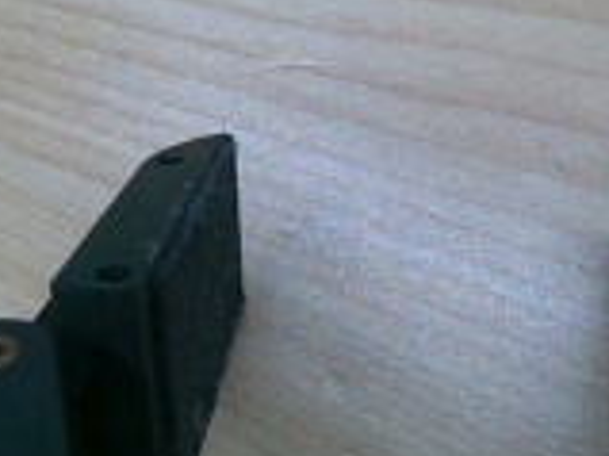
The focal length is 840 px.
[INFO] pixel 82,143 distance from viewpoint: 0.13 m
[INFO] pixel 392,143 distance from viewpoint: 0.12 m
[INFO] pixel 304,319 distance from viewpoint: 0.11 m
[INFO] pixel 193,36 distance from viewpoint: 0.13 m
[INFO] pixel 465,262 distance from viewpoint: 0.11 m
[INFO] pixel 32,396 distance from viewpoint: 0.06 m
